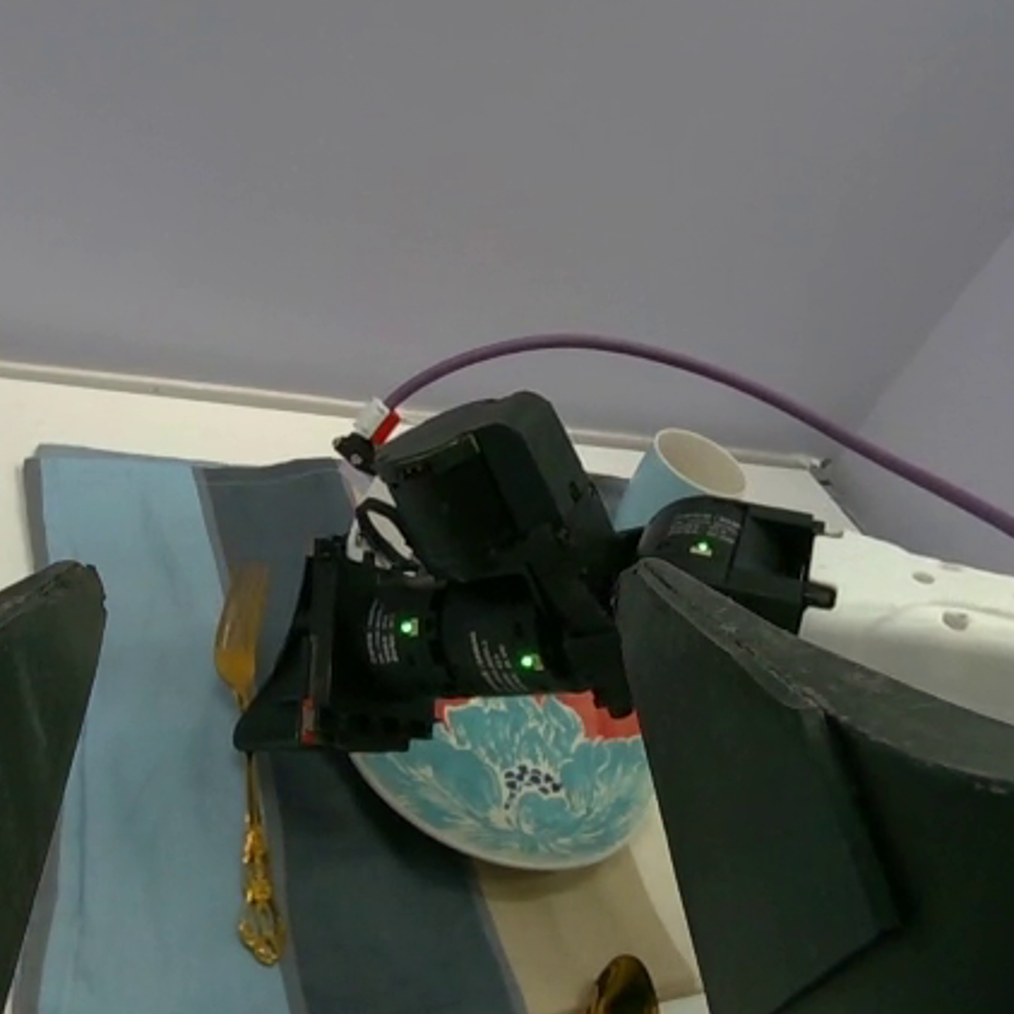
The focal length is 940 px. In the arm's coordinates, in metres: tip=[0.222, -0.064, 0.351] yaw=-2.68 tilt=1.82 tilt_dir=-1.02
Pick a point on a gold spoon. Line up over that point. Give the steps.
Gold spoon: at (263, 933)
Spot straight below the gripper: below the image
Gap right in the image ≈ 0.050 m
Gap up in the image ≈ 0.120 m
Image right, in the arm's axes = (cos(yaw), sin(yaw)) = (cos(-2.68), sin(-2.68)) = (-0.895, -0.445)
Image up, in the arm's axes = (-sin(yaw), cos(yaw)) = (0.445, -0.895)
Move = gap right × image right + gap up × image up = 0.050 × (-0.895, -0.445) + 0.120 × (0.445, -0.895) = (0.009, -0.130) m
Goal = tip + move = (0.222, -0.064) + (0.009, -0.130) = (0.231, -0.194) m
Length of the move = √(0.009² + (-0.130)²) = 0.130 m
Lined up before moving (within 0.02 m)? 0.130 ≥ 0.02, so no
